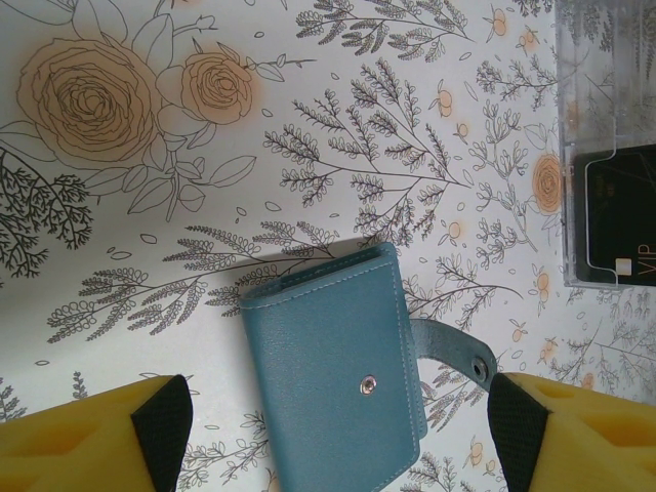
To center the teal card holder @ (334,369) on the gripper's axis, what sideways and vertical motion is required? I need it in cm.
0.1 cm left, then 4.3 cm down.
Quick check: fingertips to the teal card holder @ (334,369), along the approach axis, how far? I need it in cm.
5.4 cm.
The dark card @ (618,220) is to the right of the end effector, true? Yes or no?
Yes.
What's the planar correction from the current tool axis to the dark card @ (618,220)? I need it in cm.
18.5 cm right, then 2.6 cm down.
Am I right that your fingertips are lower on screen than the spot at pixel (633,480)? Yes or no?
No.
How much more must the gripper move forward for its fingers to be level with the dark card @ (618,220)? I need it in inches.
6.7 in.
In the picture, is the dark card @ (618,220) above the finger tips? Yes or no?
Yes.
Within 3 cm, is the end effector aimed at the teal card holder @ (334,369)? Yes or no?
No.
